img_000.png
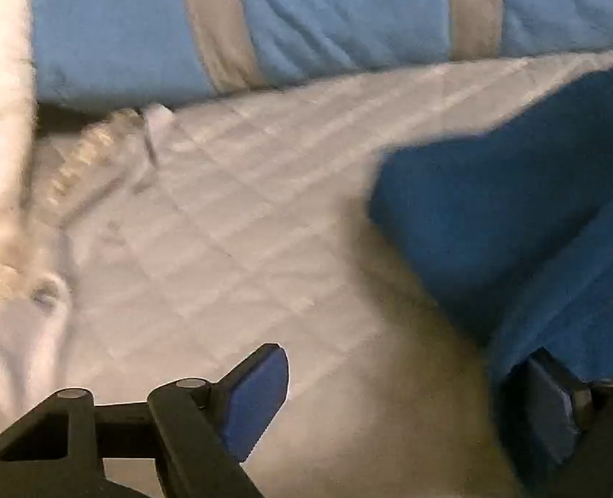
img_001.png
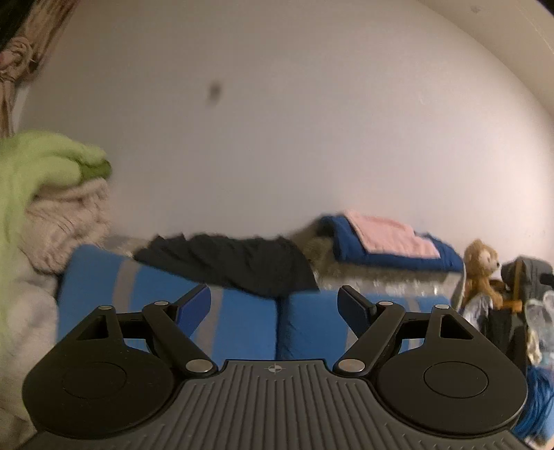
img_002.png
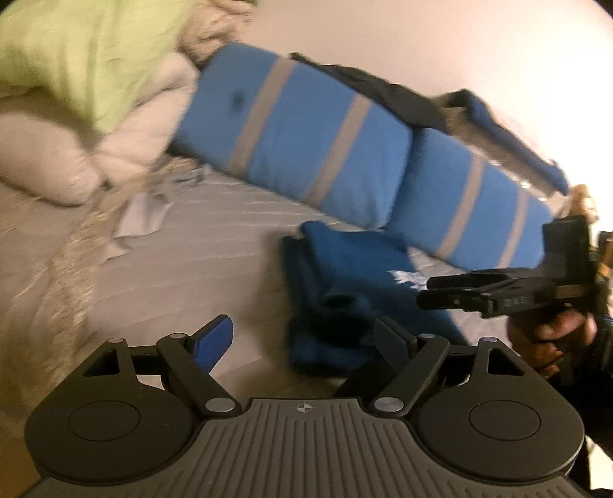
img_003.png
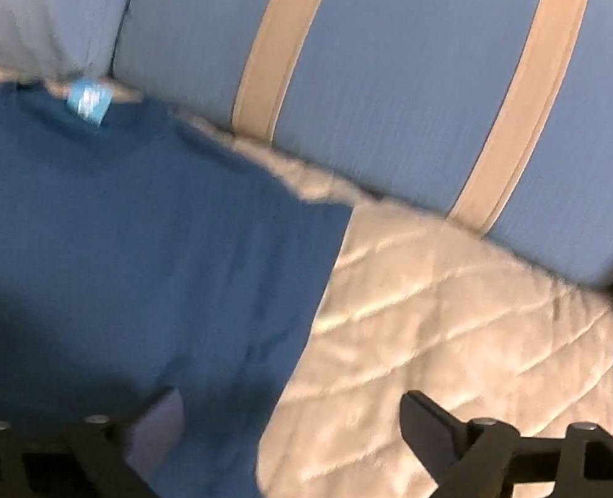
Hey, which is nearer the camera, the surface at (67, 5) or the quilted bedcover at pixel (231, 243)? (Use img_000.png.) The quilted bedcover at pixel (231, 243), I think.
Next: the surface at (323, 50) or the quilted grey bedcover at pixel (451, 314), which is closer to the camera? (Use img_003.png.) The quilted grey bedcover at pixel (451, 314) is closest.
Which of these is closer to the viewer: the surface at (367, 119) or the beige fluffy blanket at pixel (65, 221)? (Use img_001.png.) The beige fluffy blanket at pixel (65, 221) is in front.
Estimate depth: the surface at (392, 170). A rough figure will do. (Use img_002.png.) Approximately 62 cm.
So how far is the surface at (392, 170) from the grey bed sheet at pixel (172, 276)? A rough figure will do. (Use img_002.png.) approx 53 cm
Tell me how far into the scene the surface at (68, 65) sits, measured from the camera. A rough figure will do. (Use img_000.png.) Roughly 39 cm.
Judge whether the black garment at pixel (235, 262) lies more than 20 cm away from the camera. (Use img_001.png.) Yes.
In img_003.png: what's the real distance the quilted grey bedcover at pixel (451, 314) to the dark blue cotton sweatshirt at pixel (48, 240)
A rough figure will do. Around 27 cm.
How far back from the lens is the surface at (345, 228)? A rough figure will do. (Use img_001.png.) I'd say 67 cm.
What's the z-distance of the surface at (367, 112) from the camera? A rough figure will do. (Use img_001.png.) I'd say 80 cm.
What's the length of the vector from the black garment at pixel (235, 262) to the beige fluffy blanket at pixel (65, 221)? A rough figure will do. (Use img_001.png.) It comes to 44 cm.
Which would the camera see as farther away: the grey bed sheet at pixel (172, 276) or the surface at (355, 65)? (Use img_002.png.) The farther one is the surface at (355, 65).
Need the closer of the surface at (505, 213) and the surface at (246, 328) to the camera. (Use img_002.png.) It looks like the surface at (246, 328) is nearer.
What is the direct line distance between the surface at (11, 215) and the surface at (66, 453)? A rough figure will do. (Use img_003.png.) About 23 cm apart.
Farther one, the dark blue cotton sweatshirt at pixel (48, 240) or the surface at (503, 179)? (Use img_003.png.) The surface at (503, 179), it's more distant.
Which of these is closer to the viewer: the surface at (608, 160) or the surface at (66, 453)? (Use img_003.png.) The nearer one is the surface at (66, 453).
